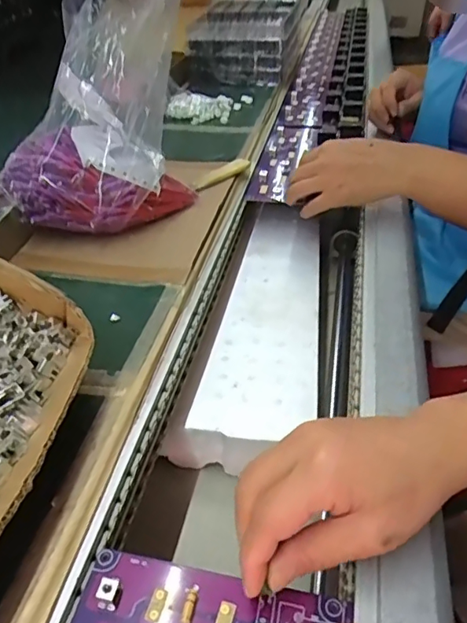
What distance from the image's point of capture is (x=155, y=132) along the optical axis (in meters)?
0.543

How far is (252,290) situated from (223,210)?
10.4 centimetres

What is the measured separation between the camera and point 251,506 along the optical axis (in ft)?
0.863

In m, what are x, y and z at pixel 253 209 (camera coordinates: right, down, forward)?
(0.028, -0.141, 0.714)

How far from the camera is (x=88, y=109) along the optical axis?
21.39 inches

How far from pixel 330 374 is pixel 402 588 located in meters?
0.281

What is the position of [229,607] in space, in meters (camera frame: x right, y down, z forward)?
(-0.002, 0.158, 0.274)

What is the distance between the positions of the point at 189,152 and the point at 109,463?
2.101 ft

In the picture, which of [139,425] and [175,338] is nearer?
[139,425]

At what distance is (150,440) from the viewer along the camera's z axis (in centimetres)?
37.3

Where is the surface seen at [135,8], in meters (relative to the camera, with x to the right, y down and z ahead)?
(-0.102, -0.317, 0.536)

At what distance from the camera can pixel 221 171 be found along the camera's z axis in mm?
688

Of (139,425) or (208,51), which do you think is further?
(208,51)

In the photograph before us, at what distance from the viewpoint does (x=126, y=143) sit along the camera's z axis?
21.89 inches

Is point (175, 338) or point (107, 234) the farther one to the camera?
point (107, 234)

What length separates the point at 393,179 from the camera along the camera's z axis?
53.9cm

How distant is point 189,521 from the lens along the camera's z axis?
45.0cm

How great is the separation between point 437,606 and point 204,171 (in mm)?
568

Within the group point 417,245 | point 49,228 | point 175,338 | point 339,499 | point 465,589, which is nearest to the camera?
point 339,499

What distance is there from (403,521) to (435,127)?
0.706 m

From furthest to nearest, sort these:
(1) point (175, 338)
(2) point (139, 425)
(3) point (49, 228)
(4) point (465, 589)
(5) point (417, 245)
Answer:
(4) point (465, 589)
(5) point (417, 245)
(3) point (49, 228)
(1) point (175, 338)
(2) point (139, 425)

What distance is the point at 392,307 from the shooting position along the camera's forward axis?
0.451 metres

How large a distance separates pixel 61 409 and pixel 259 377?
0.209 m
